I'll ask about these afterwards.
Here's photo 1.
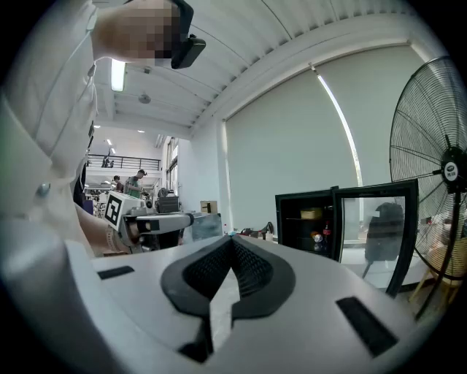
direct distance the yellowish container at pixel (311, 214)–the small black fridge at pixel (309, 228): 0.2 m
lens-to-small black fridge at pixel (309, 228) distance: 0.7 m
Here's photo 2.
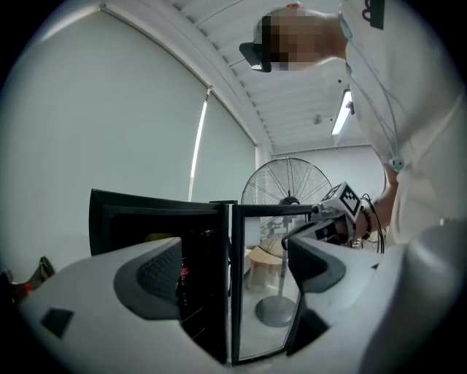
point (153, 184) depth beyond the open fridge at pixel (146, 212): 0.5 m
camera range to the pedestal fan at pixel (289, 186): 0.8 m
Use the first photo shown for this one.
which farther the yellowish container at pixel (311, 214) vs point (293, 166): point (293, 166)
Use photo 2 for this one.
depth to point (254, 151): 2.6 m
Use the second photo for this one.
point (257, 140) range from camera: 2.5 m
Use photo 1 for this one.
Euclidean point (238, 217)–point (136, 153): 7.5 m
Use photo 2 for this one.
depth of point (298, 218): 0.4 m
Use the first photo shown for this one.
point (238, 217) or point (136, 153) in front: point (238, 217)
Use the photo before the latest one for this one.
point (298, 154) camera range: 1.2 m
